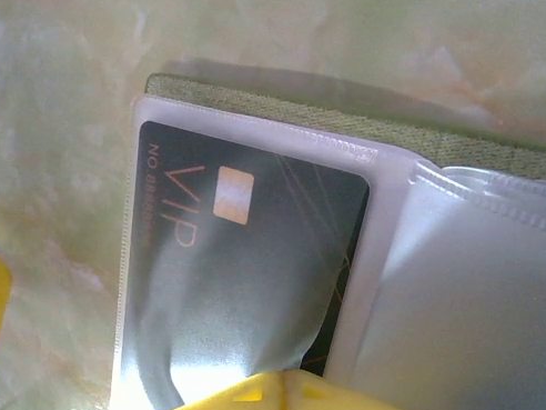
**Question:** For the surface at (x=59, y=21) and the surface at (x=286, y=340), whose distance to the camera is larger?
**Answer:** the surface at (x=59, y=21)

**Question:** the depth at the surface at (x=112, y=347)? Give it in millimetres.
**Answer:** 143 mm

**Question:** Is the surface at (x=287, y=77) located more distant from the camera compared to the surface at (x=92, y=20)?
**Answer:** no

**Question:** The surface at (x=95, y=223) further away than the surface at (x=533, y=230)?
**Answer:** yes

